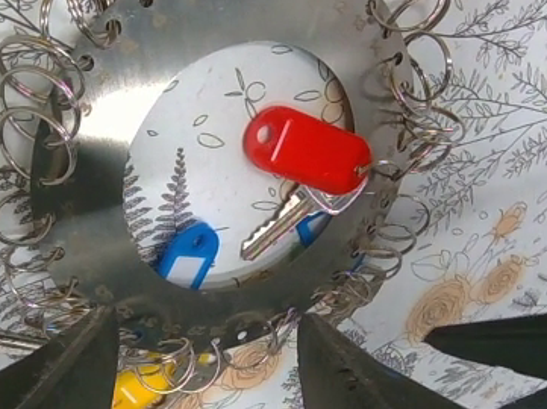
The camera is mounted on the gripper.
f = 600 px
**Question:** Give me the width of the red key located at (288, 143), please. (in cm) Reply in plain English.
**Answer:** The physical width of the red key located at (288, 143) comes out to 2.1 cm.

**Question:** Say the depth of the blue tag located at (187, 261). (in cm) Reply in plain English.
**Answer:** Relative to the camera, the blue tag located at (187, 261) sits at a depth of 20.5 cm.

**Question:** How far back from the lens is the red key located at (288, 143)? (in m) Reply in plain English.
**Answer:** Along the camera's viewing axis, the red key located at (288, 143) is 0.195 m out.

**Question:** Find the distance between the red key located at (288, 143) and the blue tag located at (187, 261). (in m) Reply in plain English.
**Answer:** The actual distance between the red key located at (288, 143) and the blue tag located at (187, 261) is close to 0.052 m.

